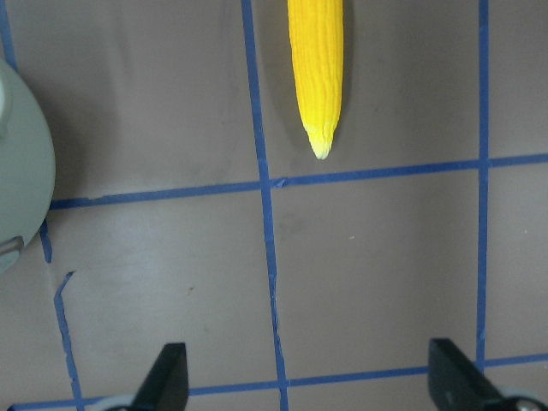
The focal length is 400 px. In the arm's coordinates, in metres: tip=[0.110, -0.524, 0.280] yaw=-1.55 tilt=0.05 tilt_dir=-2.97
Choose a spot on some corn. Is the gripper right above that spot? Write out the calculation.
Corn: at (314, 19)
Spot straight below the gripper: (285, 223)
Offset right in the picture ≈ 0.026 m
Offset up in the picture ≈ 0.196 m
Picture right, in the arm's axes = (cos(yaw), sin(yaw)) = (cos(-1.55), sin(-1.55)) = (0.021, -1.000)
Picture up, in the arm's axes = (-sin(yaw), cos(yaw)) = (1.000, 0.021)
Move = offset right * picture right + offset up * picture up = 0.026 * (0.021, -1.000) + 0.196 * (1.000, 0.021) = (0.197, -0.022) m
New position = tip + move = (0.110, -0.524) + (0.197, -0.022) = (0.307, -0.546) m
Length of the move = sqrt(0.197^2 + (-0.022)^2) = 0.198 m
Lined up (within 0.02 m)? 0.198 >= 0.02, so no
